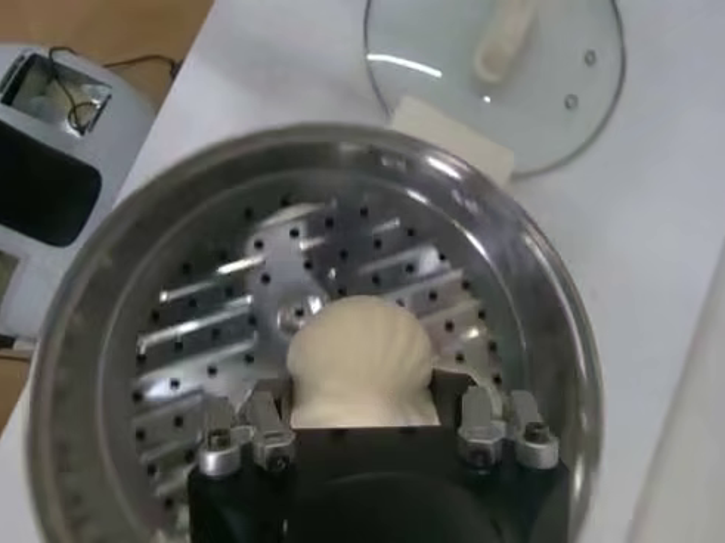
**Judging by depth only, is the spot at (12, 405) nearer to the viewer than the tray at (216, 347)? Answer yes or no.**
No

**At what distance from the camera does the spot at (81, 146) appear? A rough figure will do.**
It's 97 cm away.

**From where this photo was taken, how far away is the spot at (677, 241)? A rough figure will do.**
The camera is 53 cm from the spot at (677, 241).

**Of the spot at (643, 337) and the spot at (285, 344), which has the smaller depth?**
The spot at (285, 344).

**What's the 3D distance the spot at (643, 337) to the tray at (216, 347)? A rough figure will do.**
It comes to 44 cm.

